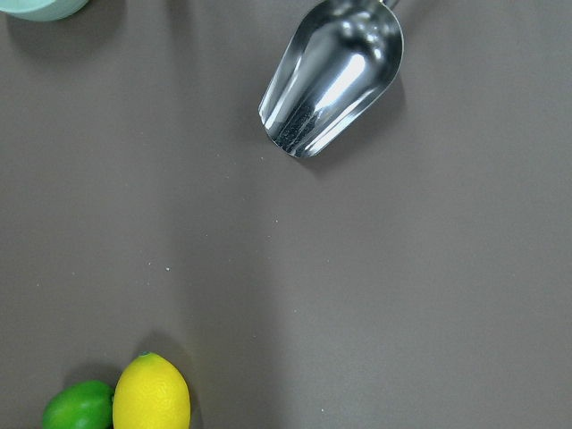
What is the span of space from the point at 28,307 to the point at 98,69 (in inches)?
10.15

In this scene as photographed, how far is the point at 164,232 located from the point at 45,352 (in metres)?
0.177

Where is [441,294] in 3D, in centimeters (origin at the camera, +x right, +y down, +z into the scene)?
(14.2, 7.5, 38.2)

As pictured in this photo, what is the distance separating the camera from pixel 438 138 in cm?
38.8

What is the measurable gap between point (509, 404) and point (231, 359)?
0.258 m

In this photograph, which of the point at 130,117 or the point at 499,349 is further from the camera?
the point at 130,117

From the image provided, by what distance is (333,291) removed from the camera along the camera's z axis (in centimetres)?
39.3

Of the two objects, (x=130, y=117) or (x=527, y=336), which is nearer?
(x=527, y=336)

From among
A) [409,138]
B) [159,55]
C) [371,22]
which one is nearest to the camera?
[371,22]

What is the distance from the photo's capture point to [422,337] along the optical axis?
383 mm

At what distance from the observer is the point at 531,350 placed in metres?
0.372

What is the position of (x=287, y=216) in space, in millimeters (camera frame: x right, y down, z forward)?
(0, 3, 401)

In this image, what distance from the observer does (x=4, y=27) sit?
44.4 centimetres

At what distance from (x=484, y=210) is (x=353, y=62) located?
0.596 feet

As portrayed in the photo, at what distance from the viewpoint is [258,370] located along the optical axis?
1.307 ft

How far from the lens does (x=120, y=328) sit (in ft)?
1.364

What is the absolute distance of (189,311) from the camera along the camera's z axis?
0.408m

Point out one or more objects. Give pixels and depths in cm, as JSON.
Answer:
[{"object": "lemon", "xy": [152, 391], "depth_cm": 35.4}, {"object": "metal scoop", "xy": [333, 80], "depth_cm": 37.6}, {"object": "lime", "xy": [79, 407], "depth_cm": 36.9}]
